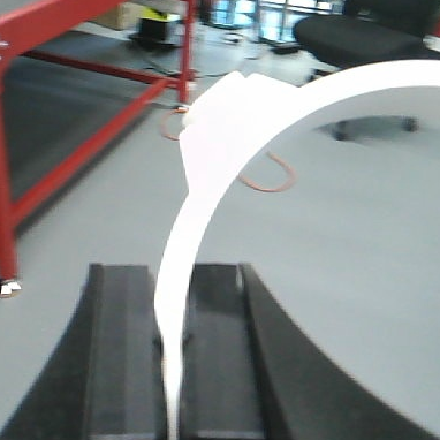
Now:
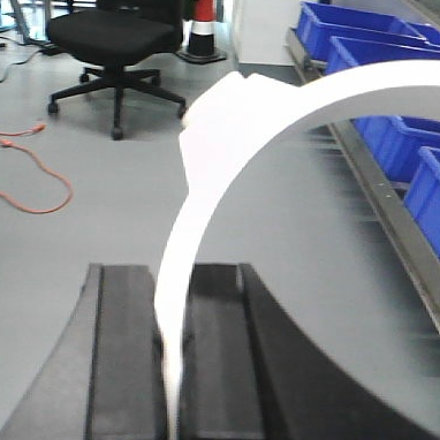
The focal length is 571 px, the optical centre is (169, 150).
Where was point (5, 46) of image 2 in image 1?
[238, 42]
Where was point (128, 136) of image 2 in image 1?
[350, 138]
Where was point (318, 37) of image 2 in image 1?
out of view
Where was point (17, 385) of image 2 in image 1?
hidden
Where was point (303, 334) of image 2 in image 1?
on the gripper
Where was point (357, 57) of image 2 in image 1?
out of view
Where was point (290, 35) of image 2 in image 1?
out of view
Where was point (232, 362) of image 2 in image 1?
on the gripper
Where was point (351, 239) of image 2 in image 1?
out of view
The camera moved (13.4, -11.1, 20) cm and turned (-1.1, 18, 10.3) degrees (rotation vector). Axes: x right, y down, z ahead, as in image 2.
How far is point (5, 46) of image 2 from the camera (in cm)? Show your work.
In image 1: (238, 42)
Lens distortion: small
Corrected for the turn = (238, 42) rotated by (1.1, -18, -10.3) degrees = (36, 34)
Parallax in x = 36 − 5 = 31 px
Pixels from centre = 36 − 169 = -133 px
Depth = (focal length × move right − pixels from centre × move ahead) ÷ parallax = (571 × 13.4 − (-133) × 20) ÷ 31 = (7651.4 − (-2660)) ÷ 31 = 10311.4 ÷ 31 = 332.6 cm
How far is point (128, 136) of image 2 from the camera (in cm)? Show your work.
In image 1: (350, 138)
Lens distortion: small
Corrected for the turn = (350, 138) rotated by (1.1, -18, -10.3) degrees = (160, 113)
Parallax in x = 160 − 128 = 32 px
Pixels from centre = 160 − 169 = -9 px
Depth = (focal length × move right − pixels from centre × move ahead) ÷ parallax = (571 × 13.4 − (-9) × 20) ÷ 32 = (7651.4 − (-180)) ÷ 32 = 7831.4 ÷ 32 = 244.7 cm
